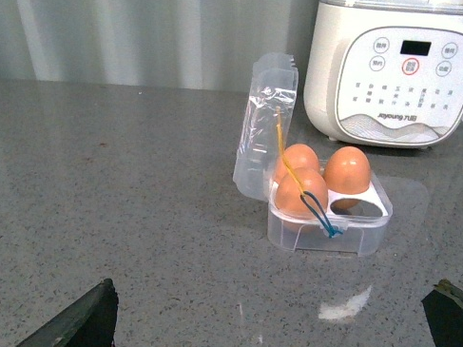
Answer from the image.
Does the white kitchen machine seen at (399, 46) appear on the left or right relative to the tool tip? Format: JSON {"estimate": "right"}
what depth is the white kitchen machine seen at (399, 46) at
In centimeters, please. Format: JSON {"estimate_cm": 41.8}
